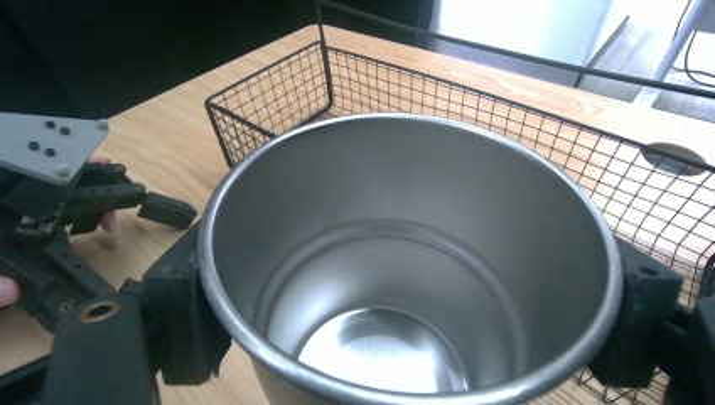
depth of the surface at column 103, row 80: 1034 millimeters
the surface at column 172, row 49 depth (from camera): 1135 millimeters
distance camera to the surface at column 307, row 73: 510 millimeters
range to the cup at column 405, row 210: 123 millimeters
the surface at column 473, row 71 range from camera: 484 millimeters
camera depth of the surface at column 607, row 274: 67 millimeters
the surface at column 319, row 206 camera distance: 111 millimeters
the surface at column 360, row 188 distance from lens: 116 millimeters
